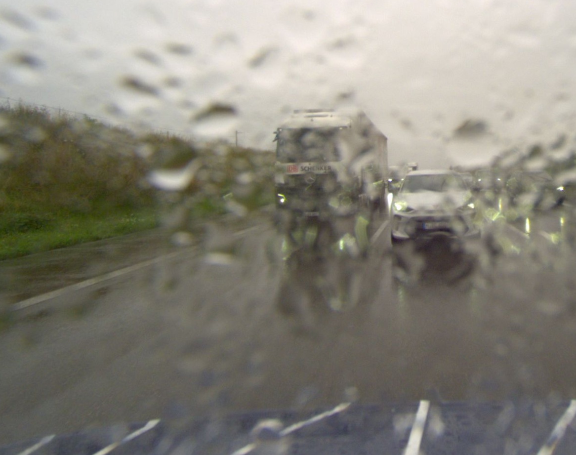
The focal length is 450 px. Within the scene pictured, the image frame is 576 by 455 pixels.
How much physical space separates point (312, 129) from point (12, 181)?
33.1 feet

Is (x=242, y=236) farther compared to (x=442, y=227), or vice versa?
(x=242, y=236)

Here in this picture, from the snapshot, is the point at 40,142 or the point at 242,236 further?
the point at 40,142

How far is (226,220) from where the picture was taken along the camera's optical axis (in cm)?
2136

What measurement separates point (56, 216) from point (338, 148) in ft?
31.3

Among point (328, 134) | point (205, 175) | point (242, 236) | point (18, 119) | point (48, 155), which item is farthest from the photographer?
point (205, 175)

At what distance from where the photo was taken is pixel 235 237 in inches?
528

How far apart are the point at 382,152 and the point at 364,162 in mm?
7880

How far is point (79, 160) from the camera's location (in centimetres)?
2179

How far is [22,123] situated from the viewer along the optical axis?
73.5 ft

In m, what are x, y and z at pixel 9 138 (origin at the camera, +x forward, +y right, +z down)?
(19.95, -9.50, -3.41)

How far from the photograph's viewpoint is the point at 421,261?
8254 millimetres

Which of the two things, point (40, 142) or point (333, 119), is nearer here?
point (333, 119)

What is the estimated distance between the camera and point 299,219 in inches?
594

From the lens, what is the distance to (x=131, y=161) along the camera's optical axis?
24759 mm

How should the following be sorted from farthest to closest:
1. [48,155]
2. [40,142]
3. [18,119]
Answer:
[18,119], [40,142], [48,155]

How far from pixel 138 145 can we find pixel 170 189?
21.5 feet

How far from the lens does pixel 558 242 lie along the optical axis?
870 cm

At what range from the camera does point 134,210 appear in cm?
2129

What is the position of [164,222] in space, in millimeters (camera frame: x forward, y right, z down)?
(17796, -3901, -280)

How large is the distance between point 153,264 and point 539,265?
7436 millimetres

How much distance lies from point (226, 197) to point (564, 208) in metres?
19.7

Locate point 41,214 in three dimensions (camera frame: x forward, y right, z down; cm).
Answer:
(1740, -731, -57)
